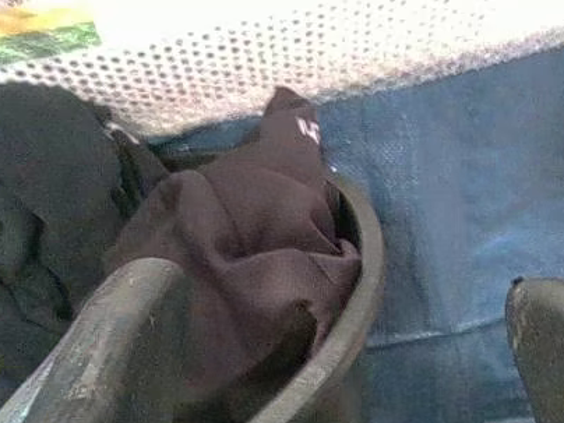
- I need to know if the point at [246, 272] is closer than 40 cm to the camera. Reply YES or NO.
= YES.
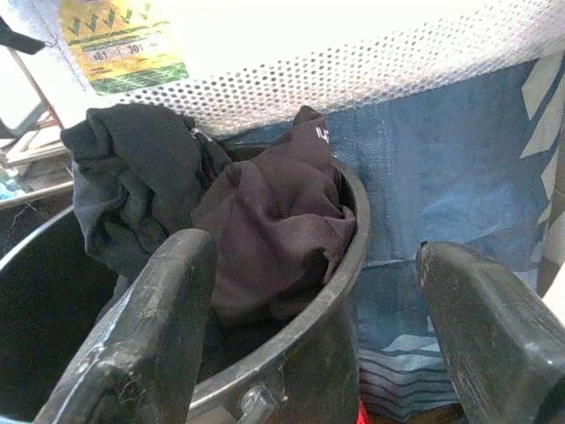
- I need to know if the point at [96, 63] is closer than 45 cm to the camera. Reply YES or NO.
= YES.
